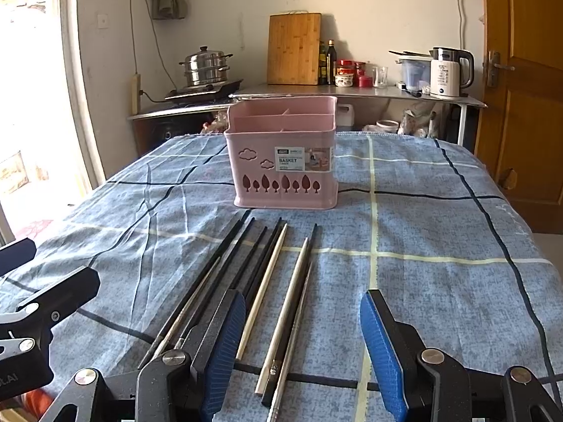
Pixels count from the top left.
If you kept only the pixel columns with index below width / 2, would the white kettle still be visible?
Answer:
no
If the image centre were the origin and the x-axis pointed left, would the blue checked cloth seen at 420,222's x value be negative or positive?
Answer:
negative
